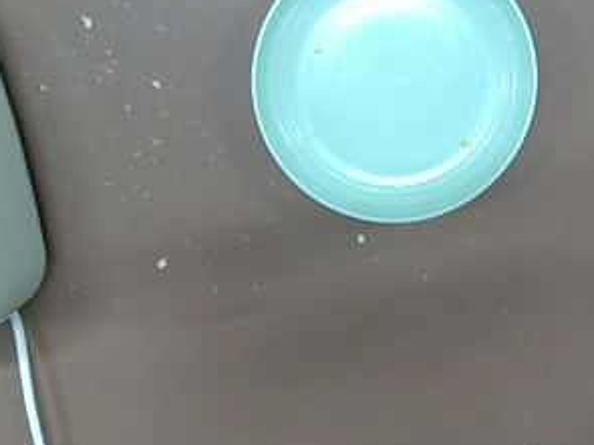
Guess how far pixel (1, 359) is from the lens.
63.0 centimeters
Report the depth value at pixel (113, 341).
62.0 centimeters
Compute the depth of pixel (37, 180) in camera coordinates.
59.3 centimeters
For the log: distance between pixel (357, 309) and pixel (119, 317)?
18.3 centimeters
